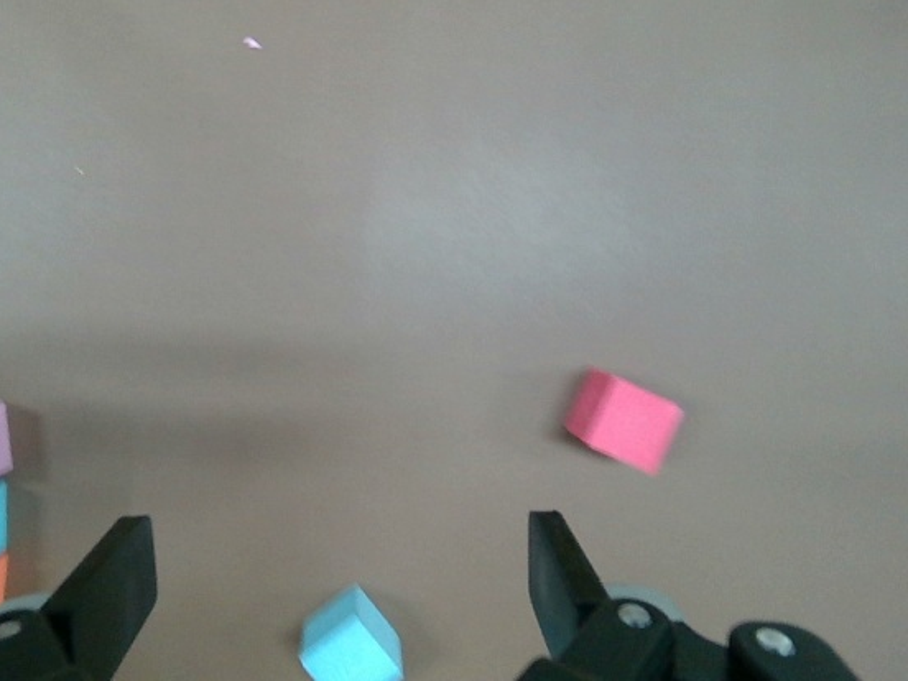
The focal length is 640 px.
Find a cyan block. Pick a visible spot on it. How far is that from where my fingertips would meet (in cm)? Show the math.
Where the fingertips would meet: at (343, 520), depth: about 16.4 cm
Cyan block: at (351, 643), depth: about 50.4 cm
Forward = object depth - fingertip depth = 50.4 - 16.4 = 34.0 cm
Right of the fingertips: about -1.6 cm
Down from the fingertips: about 22.3 cm
Straight-line distance = sqrt(forward^2 + right^2 + down^2) = sqrt(34.0^2 + (-1.6)^2 + 22.3^2) = 40.7 cm
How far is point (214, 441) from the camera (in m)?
0.559
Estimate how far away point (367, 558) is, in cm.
56.4
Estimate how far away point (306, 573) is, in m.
0.564
